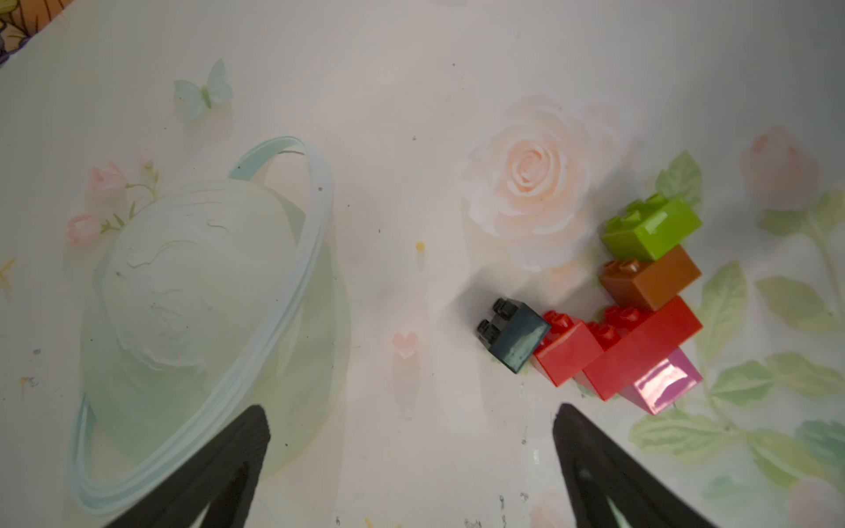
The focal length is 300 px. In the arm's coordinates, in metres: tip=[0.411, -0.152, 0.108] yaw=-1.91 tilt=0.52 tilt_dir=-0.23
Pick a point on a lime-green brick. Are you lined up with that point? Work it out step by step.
Lime-green brick: at (655, 224)
Where the gripper would land: (423, 345)
Error right in the image ~ 0.128 m
Error up in the image ~ 0.070 m
Image right, in the arm's axes = (cos(yaw), sin(yaw)) = (cos(-1.91), sin(-1.91)) = (-0.333, -0.943)
Image up, in the arm's axes = (-sin(yaw), cos(yaw)) = (0.943, -0.333)
Move = error right * image right + error up * image up = 0.128 * (-0.333, -0.943) + 0.070 * (0.943, -0.333) = (0.023, -0.144) m
New position = tip + move = (0.411, -0.152) + (0.023, -0.144) = (0.434, -0.296) m
Distance to move = sqrt(0.023**2 + (-0.144)**2) = 0.146 m
Lined up (within 0.02 m)? 0.146 >= 0.02, so no
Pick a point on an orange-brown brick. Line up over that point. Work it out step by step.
Orange-brown brick: at (641, 284)
Where the gripper would land: (423, 345)
Error right in the image ~ 0.120 m
Error up in the image ~ 0.039 m
Image right, in the arm's axes = (cos(yaw), sin(yaw)) = (cos(-1.91), sin(-1.91)) = (-0.333, -0.943)
Image up, in the arm's axes = (-sin(yaw), cos(yaw)) = (0.943, -0.333)
Move = error right * image right + error up * image up = 0.120 * (-0.333, -0.943) + 0.039 * (0.943, -0.333) = (-0.003, -0.126) m
New position = tip + move = (0.411, -0.152) + (-0.003, -0.126) = (0.408, -0.278) m
Distance to move = sqrt((-0.003)**2 + (-0.126)**2) = 0.126 m
Lined up to begin with (within 0.02 m)? 0.126 >= 0.02, so no
